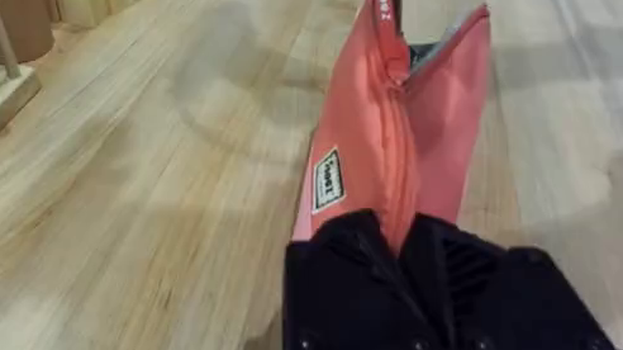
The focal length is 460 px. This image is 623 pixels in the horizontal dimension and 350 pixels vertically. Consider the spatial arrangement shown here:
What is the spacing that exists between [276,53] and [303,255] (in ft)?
0.938

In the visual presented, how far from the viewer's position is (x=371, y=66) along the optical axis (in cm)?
22.6

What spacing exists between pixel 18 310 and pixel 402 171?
189mm

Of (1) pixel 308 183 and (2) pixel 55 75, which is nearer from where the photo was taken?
(1) pixel 308 183

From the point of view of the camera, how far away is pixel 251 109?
33.8cm

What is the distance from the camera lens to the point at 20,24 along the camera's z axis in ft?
1.031

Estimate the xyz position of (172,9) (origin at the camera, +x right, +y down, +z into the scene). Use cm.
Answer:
(-12.7, -15.1, 41.7)

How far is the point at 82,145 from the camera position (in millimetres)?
285

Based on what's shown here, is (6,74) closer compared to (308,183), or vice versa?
(308,183)

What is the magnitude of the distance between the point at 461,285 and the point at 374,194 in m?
0.079

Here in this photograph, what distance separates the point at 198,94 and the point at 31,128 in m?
0.115

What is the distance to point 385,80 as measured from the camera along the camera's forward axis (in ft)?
0.725

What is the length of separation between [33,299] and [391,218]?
0.173 m

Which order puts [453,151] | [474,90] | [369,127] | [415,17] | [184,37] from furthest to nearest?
1. [415,17]
2. [184,37]
3. [474,90]
4. [453,151]
5. [369,127]

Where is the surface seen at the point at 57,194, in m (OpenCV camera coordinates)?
(-0.146, 0.011, 0.255)

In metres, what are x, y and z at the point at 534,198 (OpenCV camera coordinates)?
(0.151, 0.016, 0.326)

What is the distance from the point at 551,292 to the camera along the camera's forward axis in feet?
0.410

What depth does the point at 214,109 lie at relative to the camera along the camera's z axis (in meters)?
0.331

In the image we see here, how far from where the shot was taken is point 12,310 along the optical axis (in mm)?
206

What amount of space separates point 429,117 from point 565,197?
0.160m

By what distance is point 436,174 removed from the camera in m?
0.231

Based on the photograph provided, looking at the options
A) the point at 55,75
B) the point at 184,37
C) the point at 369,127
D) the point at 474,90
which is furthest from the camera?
the point at 184,37

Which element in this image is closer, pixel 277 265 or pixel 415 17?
pixel 277 265
